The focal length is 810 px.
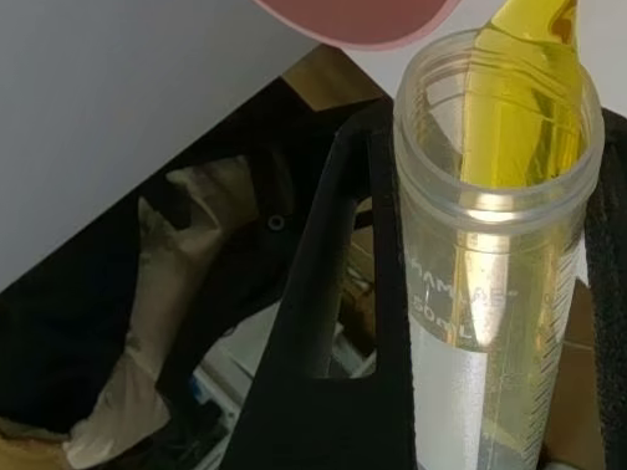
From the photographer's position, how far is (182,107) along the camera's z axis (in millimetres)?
741

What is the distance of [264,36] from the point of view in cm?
76.2

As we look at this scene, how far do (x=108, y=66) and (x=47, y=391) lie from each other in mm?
571

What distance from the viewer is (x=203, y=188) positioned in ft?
3.58

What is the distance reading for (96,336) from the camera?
3.383ft

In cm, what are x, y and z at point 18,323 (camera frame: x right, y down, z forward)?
(-33.7, 10.0, 99.9)

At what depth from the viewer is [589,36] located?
0.964 feet

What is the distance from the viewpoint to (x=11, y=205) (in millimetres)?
631

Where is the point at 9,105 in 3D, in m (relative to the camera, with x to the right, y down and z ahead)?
(-0.185, -0.082, 0.519)

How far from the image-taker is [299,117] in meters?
1.16

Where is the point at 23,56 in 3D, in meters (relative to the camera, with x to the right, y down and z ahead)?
(-0.167, -0.105, 0.486)

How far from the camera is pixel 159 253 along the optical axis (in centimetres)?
106.5

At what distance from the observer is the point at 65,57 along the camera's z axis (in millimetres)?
524
